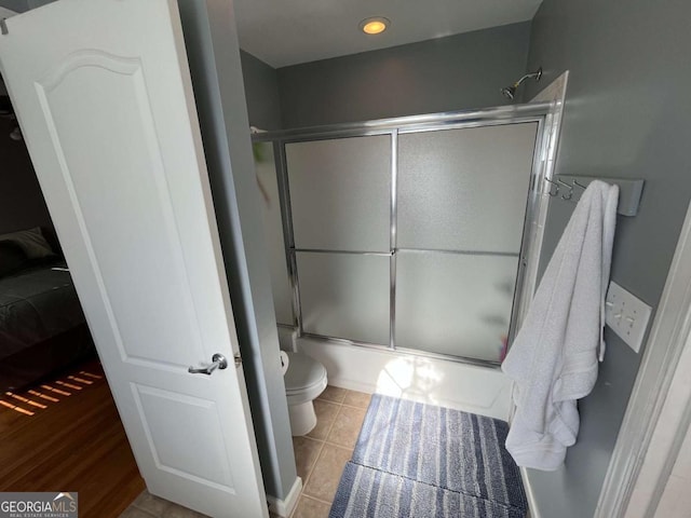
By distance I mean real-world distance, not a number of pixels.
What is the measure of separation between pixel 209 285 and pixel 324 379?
1.14 m

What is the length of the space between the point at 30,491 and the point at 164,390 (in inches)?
47.1

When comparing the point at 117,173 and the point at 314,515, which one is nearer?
the point at 117,173

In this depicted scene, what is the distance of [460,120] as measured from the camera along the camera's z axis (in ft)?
5.08

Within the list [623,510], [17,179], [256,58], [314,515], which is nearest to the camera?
[623,510]

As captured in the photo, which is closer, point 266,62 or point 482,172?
point 482,172

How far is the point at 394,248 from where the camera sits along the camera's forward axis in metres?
1.90

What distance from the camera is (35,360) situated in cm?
223

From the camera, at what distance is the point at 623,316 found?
748mm

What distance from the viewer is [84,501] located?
1.46m

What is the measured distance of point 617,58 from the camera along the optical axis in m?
0.82

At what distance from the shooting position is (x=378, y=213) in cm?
187

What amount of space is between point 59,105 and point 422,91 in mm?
1986

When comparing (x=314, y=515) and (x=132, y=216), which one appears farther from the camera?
(x=314, y=515)

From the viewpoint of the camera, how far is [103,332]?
1.16 meters

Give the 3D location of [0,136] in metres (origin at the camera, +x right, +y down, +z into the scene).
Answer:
(-3.75, -1.33, 3.15)

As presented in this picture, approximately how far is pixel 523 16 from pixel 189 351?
8.03ft

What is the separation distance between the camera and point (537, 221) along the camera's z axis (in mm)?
1521

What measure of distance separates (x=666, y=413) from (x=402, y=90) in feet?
7.09

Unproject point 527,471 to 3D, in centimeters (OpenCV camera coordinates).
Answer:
(92, 107, 146)

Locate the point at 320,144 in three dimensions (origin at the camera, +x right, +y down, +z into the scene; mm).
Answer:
(-164, -743, 1869)

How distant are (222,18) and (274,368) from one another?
1202 millimetres

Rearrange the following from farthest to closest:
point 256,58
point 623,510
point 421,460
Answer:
1. point 256,58
2. point 421,460
3. point 623,510
